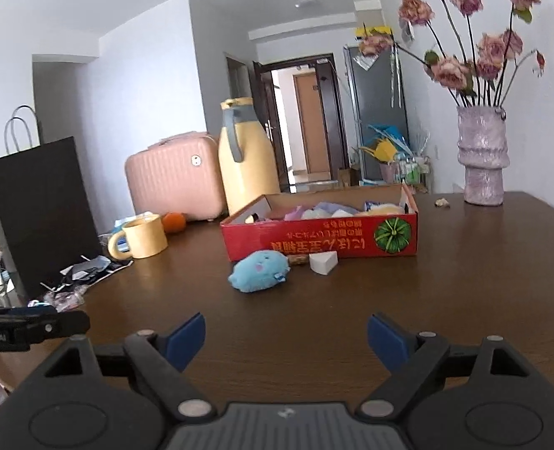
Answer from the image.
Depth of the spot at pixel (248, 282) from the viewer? 42.4 centimeters.
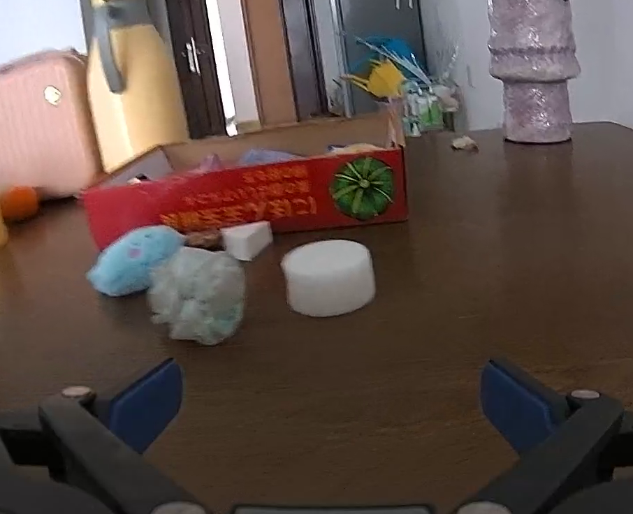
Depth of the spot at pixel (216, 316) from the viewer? 32.1 centimeters.
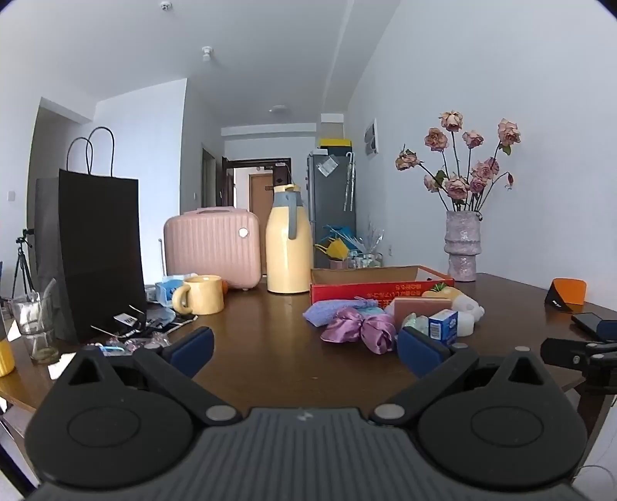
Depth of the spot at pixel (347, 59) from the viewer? 240.8 centimeters.
